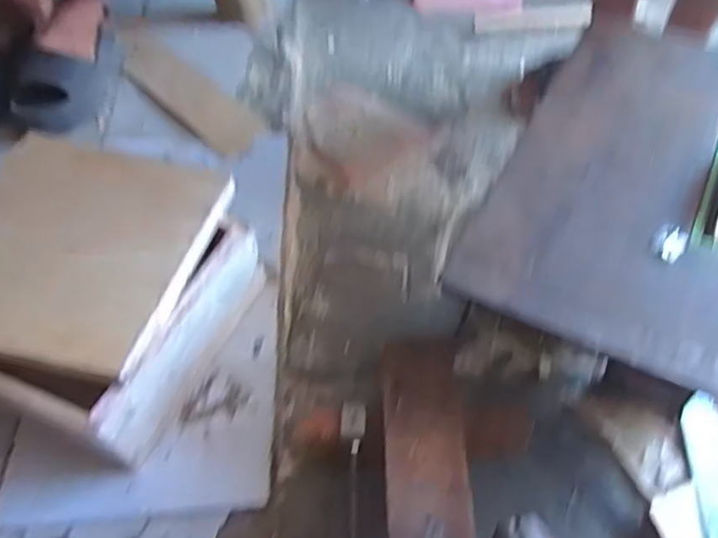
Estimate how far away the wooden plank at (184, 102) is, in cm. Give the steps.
Endpoints: (120, 34), (257, 139)
Physical span ≈ 29.1 cm
Span in the image = √((257 − 120)² + (139 − 34)²) = 173 px
Focal length ≈ 610 px
Depth = focal length × physical span ÷ span in the image = 610 × 29.1 ÷ 173 = 102.6 cm
